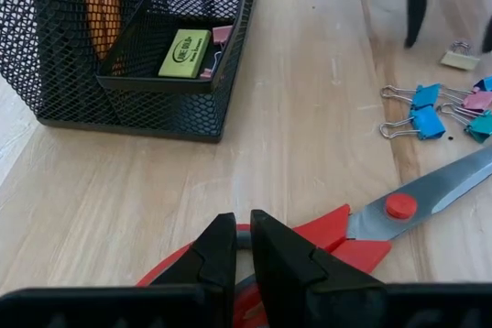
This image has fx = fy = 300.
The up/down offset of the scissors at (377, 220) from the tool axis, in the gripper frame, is 0.2 centimeters down.
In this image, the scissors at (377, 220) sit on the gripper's right.
